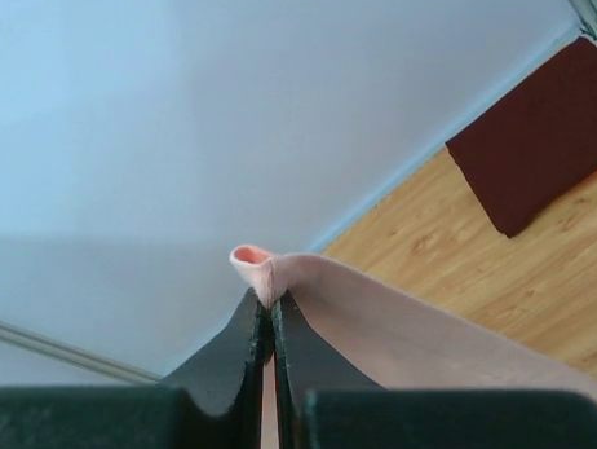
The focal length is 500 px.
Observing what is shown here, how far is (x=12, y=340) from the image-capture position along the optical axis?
105.7 cm

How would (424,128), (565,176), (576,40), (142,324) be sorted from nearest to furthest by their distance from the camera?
1. (565,176)
2. (576,40)
3. (424,128)
4. (142,324)

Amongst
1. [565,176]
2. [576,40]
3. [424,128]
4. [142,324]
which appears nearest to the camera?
[565,176]

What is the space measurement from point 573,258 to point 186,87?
603mm

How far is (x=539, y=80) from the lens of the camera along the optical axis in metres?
0.778

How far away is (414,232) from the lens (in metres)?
0.865

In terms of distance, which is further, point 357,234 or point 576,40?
point 357,234

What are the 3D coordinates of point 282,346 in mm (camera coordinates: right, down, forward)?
(-3, 24, 99)

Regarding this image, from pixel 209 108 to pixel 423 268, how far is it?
1.422ft

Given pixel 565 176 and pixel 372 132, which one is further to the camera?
pixel 372 132

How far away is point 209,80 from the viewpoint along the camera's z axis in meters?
0.789

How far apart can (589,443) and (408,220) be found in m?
0.870

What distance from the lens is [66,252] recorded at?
958 mm

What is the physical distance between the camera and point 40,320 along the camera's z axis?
106.6 centimetres

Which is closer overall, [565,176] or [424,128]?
[565,176]

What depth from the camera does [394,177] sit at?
0.958 metres

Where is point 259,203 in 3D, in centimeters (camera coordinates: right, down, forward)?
(-7.6, -3.9, 96.0)

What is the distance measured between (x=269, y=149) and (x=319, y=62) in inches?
6.82

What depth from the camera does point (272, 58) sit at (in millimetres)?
784

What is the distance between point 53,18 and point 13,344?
2.379ft

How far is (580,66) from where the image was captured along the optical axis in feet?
2.415

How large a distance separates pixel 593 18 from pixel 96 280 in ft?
3.305

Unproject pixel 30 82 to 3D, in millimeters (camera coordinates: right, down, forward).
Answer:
(-406, -216, 737)
